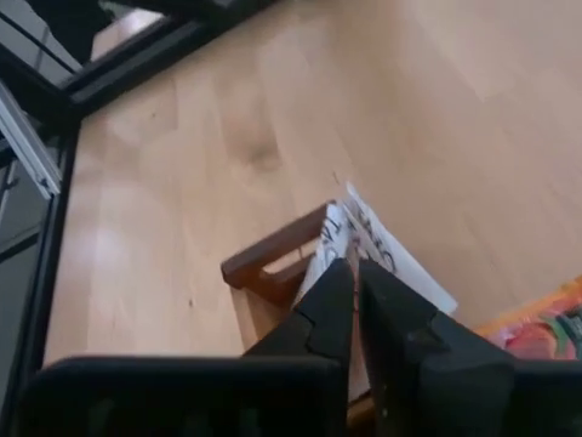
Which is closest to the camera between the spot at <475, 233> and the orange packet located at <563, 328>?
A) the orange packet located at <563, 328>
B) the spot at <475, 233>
A

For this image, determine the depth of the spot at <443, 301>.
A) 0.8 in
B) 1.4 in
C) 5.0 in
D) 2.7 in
C

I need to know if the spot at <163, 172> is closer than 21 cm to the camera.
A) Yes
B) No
B

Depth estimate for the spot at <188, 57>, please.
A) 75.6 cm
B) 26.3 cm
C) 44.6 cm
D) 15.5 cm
C

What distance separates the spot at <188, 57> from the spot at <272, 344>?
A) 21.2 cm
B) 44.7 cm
B

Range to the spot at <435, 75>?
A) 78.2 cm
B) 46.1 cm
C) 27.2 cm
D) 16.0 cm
C

